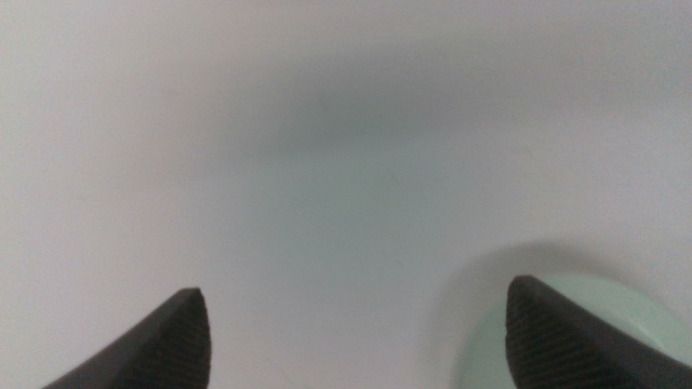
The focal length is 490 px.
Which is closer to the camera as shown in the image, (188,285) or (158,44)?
(188,285)

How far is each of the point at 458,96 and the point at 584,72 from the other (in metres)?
0.138

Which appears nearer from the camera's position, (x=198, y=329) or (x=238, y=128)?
(x=198, y=329)

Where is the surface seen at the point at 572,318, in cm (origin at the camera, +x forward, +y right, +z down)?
(9.4, 4.3, 2.4)

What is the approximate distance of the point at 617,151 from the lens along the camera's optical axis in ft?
1.397

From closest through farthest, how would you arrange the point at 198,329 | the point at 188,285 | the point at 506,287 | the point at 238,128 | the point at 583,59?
1. the point at 198,329
2. the point at 188,285
3. the point at 506,287
4. the point at 238,128
5. the point at 583,59

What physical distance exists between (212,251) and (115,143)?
0.107m

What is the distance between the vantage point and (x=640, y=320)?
13.91 inches

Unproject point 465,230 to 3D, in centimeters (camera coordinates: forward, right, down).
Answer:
(36.6, 9.0, 2.7)

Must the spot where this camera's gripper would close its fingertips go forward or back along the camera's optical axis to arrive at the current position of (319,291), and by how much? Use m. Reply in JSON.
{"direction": "forward", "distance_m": 0.206}

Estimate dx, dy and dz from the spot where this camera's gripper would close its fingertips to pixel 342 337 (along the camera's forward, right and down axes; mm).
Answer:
(195, -6, 61)

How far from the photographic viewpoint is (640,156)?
1.404ft

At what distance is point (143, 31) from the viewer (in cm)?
40.0

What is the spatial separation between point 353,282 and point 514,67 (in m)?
0.264

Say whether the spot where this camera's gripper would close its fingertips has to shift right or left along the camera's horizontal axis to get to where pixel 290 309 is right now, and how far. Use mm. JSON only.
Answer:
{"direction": "left", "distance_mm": 40}

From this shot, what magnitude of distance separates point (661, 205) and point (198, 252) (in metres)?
0.368

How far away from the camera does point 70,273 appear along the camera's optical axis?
0.305 m

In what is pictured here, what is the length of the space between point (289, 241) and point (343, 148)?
89mm

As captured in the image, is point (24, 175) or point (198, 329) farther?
point (24, 175)

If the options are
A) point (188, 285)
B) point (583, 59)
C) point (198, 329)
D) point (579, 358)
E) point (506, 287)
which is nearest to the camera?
point (579, 358)

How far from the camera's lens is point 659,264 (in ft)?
1.241

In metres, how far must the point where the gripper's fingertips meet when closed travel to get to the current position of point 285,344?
0.203

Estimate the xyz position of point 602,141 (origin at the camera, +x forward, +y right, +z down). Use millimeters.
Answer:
(429, 224, -47)

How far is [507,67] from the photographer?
1.491 ft

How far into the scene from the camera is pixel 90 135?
0.348 meters

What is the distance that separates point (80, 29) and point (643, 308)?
47.9 cm

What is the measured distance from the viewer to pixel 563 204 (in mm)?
391
